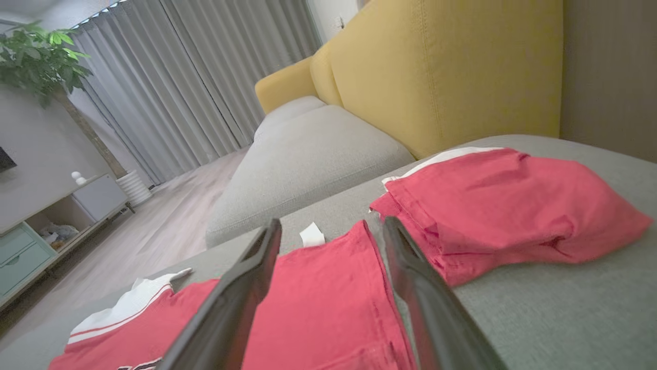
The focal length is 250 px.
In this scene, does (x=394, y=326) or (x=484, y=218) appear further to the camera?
(x=484, y=218)

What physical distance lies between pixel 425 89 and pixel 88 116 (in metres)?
4.07

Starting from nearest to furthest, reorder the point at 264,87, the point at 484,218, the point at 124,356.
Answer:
1. the point at 484,218
2. the point at 124,356
3. the point at 264,87

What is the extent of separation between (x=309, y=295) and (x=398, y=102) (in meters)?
0.54

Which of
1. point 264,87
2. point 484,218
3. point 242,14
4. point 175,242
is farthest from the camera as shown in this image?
point 242,14

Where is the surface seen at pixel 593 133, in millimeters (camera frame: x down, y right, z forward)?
(-145, 534, 487)

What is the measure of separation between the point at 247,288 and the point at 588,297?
0.688 ft

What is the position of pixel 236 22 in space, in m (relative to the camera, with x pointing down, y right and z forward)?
(-2.164, -1.093, 2.936)

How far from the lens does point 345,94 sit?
1277 millimetres

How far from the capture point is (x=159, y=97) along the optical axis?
3.16 metres

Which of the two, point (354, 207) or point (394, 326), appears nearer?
point (394, 326)

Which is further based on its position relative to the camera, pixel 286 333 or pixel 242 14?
pixel 242 14

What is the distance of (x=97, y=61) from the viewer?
2.89m

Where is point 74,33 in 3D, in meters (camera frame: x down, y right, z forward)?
(-1.809, -2.680, 2.477)

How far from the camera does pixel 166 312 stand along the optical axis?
28.4 centimetres

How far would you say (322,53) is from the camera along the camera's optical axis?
62.20 inches

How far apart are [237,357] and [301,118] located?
4.361 feet

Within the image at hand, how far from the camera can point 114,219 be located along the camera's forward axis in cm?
277.4

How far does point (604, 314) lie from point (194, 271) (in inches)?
16.98

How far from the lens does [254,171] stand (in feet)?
2.48

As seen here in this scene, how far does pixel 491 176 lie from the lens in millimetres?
244

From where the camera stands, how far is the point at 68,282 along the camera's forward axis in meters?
1.64

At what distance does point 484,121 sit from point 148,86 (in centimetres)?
388.0
